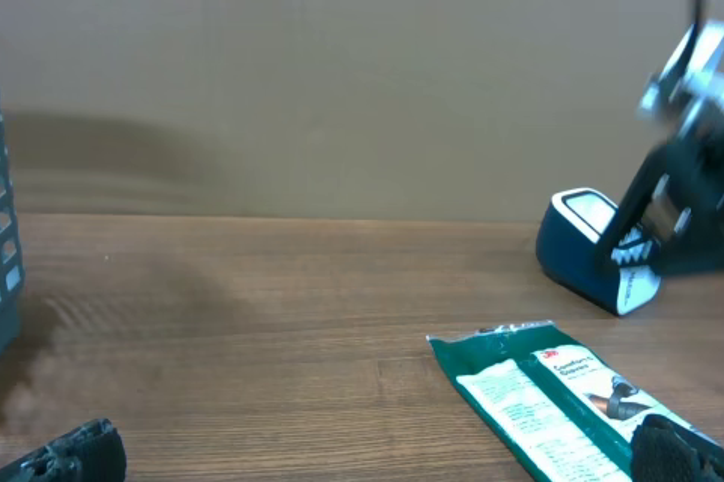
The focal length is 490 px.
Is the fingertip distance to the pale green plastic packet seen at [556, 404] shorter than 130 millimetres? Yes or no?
no
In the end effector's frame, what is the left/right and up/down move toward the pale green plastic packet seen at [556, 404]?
126 millimetres right and 165 millimetres down
